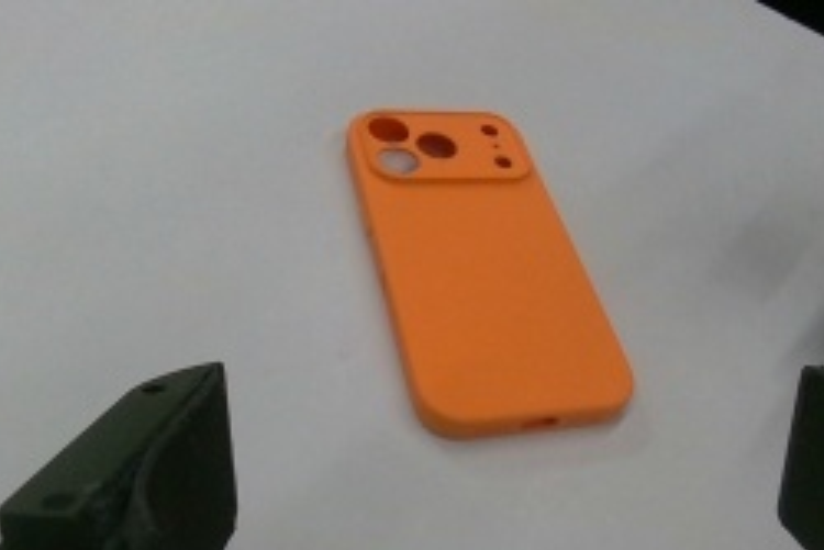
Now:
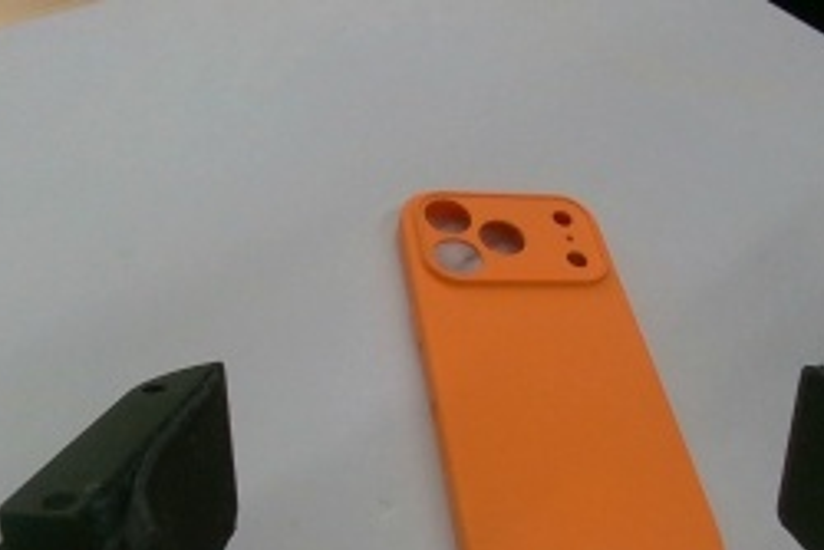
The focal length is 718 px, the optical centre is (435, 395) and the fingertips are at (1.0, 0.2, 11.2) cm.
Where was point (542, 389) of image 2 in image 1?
[476, 260]
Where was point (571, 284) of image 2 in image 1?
[498, 181]
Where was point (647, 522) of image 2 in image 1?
[568, 358]
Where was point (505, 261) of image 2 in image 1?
[440, 164]
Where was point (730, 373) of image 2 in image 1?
[638, 253]
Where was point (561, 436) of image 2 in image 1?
[493, 295]
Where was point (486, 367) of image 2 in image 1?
[426, 245]
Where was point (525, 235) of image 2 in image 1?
[457, 144]
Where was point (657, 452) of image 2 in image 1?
[575, 307]
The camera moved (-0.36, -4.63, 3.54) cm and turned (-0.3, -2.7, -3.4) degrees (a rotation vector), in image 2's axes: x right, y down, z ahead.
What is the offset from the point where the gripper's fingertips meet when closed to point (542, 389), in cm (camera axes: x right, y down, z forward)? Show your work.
Match in image 1: (476, 260)
Lens distortion: small
Corrected for the turn = (476, 260) rotated by (0.3, 2.7, 3.4) degrees = (518, 259)
Shift in y = 259 - 389 = -130 px
Pixels from centre = 259 - 395 = -136 px
Depth = (focal length × move down - pixels from centre × move ahead) / shift = (718 × (-4.63) - (-136) × 3.54) / (-130) = (-3324.34 - (-481.44)) / (-130) = -2842.9 / (-130) = 21.9 cm
Right of the camera = (x - centre x) × depth / focal length = (542 - 435) × 21.9 / 718 = 3.3 cm
Down from the camera = (y - centre y) × depth / focal length = (389 - 395) × 21.9 / 718 = -0.2 cm
Offset = (right, down, depth) - fingertips = (3.3, -0.2, 21.9) - (1.0, 0.2, 11.2) = (2.3, -0.4, 10.7) cm
Would closing now pinch that exact spot? no
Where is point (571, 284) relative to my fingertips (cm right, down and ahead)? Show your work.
Match in image 1: (498, 181)
Lens distortion: small
Corrected for the turn = (498, 181) rotated by (0.3, 2.7, 3.4) degrees = (545, 181)
Shift in y = 181 - 284 = -103 px
Pixels from centre = 181 - 395 = -214 px
Depth = (focal length × move down - pixels from centre × move ahead) / shift = (718 × (-4.63) - (-214) × 3.54) / (-103) = (-3324.34 - (-757.56)) / (-103) = -2566.78 / (-103) = 24.9 cm
Right of the camera = (x - centre x) × depth / focal length = (571 - 435) × 24.9 / 718 = 4.7 cm
Down from the camera = (y - centre y) × depth / focal length = (284 - 395) × 24.9 / 718 = -3.8 cm
Offset = (right, down, depth) - fingertips = (4.7, -3.8, 24.9) - (1.0, 0.2, 11.2) = (3.7, -4.0, 13.7) cm
Would closing now pinch that exact spot? no
